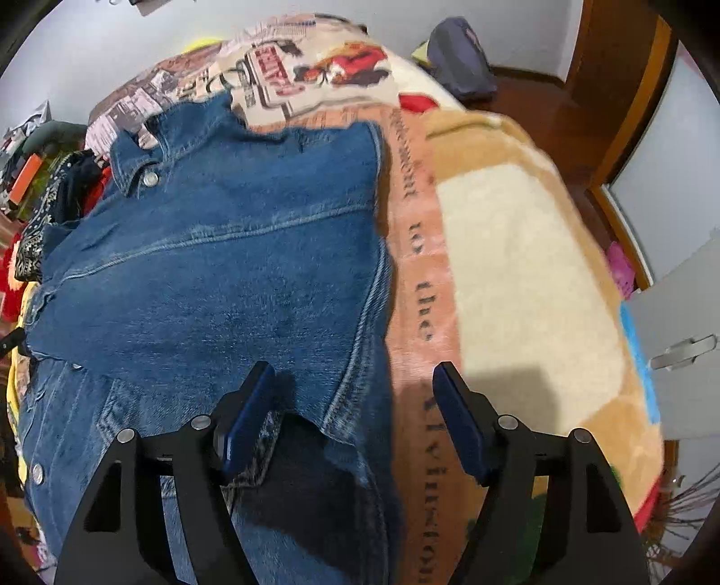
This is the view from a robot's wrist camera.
<question>Which one's nearer, point (383, 479) or point (535, 284)?</question>
<answer>Point (383, 479).</answer>
<question>Does the gap between the lens and point (501, 201) exceed 10 inches? Write 1 for yes and 0 for no.</question>
<answer>0</answer>
<question>how far apart point (501, 201) and point (416, 242)</question>
<answer>2.8 inches.</answer>
<question>Is point (423, 396) more distant from the camera than 4 inches? Write 1 for yes and 0 for no.</question>
<answer>1</answer>
<question>Given point (416, 242) and point (329, 457), return the one farther from the camera.</question>
<answer>Point (416, 242).</answer>
